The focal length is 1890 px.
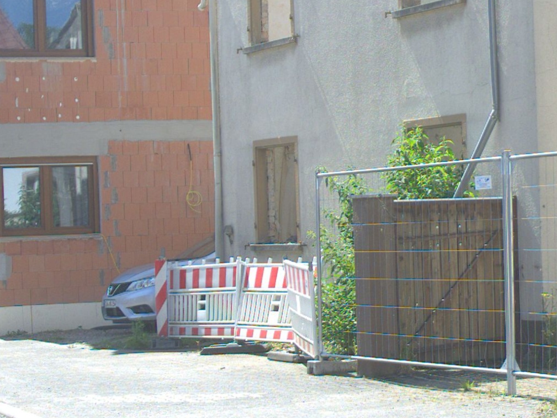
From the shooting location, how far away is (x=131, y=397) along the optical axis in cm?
1790

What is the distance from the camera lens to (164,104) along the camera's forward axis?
29.7 m

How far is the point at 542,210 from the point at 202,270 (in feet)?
22.4

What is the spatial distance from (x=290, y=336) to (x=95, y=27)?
528 inches

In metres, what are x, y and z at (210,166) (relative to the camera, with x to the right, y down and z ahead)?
(-1.07, -0.67, 29.95)

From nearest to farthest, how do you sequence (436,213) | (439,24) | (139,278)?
(436,213), (439,24), (139,278)

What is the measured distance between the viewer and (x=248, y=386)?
60.0 ft

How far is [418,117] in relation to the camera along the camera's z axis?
68.5ft

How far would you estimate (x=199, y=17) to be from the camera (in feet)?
98.1

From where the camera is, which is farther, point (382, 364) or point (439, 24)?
point (439, 24)

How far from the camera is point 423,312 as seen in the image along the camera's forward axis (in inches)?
717

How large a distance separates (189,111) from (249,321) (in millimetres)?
7425

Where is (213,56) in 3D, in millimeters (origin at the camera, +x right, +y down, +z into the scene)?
(-1027, -2391, 29972)

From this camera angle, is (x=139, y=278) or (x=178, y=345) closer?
(x=178, y=345)

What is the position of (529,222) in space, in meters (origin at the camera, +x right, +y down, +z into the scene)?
(2.49, 0.13, 18.73)

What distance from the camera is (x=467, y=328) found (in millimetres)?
18437

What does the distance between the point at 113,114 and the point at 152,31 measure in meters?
1.44

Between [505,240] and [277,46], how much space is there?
6.75 metres

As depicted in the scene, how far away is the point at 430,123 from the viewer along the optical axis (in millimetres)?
20649

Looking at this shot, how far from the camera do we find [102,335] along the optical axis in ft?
92.8

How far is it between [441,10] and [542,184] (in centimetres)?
257

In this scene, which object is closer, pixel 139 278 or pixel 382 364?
pixel 382 364

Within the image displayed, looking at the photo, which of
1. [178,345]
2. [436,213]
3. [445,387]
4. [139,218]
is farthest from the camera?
[139,218]
